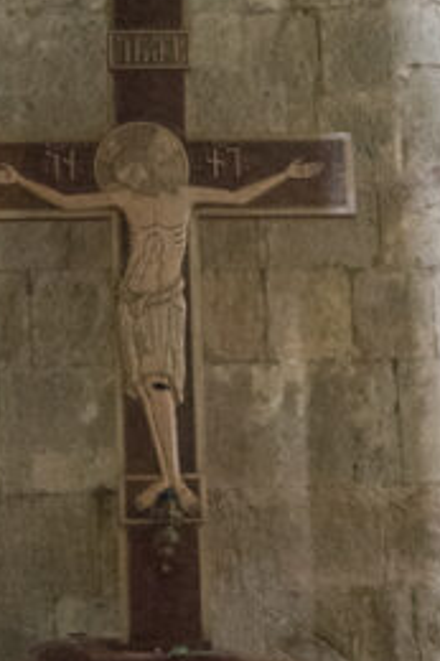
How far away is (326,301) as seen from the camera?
4.91m

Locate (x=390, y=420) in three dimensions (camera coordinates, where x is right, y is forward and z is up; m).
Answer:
(0.54, 4.88, -0.29)

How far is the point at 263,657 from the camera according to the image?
4.32 meters

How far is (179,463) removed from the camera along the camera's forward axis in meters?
4.64

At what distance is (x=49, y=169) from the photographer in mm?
4792

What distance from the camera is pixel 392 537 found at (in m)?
4.83

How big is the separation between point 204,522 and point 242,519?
0.50ft

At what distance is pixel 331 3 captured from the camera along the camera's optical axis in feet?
16.7

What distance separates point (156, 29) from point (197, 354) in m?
1.07

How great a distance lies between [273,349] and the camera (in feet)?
16.0

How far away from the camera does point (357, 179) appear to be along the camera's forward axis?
4.98 m

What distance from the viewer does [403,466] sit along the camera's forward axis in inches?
191

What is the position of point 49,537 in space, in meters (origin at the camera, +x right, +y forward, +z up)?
(-0.52, 4.73, -0.64)

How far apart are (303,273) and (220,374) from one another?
1.39 ft

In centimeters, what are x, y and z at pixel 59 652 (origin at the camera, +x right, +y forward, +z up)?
(-44, 426, -89)

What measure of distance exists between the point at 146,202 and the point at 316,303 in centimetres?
63

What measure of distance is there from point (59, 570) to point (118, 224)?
3.53 ft

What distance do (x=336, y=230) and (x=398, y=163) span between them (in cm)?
30
